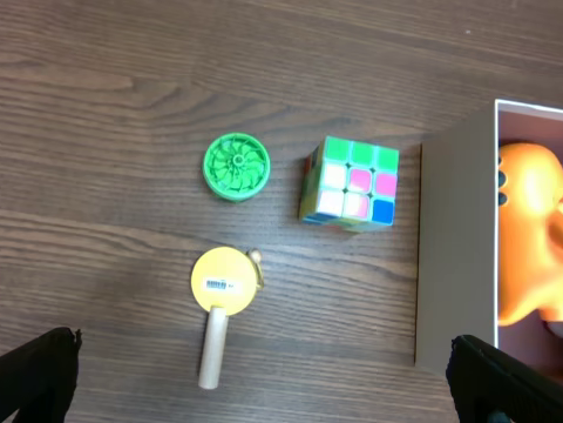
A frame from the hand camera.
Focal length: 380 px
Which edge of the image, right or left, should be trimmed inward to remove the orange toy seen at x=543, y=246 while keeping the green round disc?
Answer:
right
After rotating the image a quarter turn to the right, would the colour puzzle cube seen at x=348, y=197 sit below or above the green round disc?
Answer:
below
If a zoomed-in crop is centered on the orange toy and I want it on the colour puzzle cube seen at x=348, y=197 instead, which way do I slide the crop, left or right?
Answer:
left
